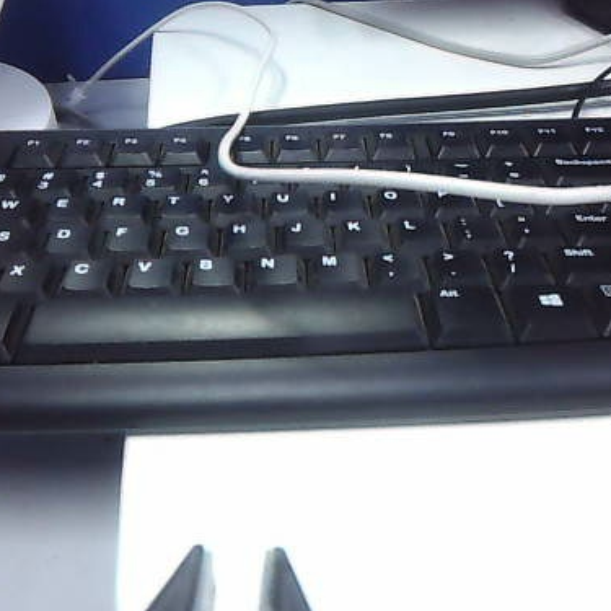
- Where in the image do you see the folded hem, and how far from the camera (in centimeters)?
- I don't see the folded hem anywhere in the frame.
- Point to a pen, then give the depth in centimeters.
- The camera can't see the pen from here.
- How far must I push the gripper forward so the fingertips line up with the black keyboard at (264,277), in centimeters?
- Approx. 13.0 cm.
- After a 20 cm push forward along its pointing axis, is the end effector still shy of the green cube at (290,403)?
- The camera can't see the green cube from here.
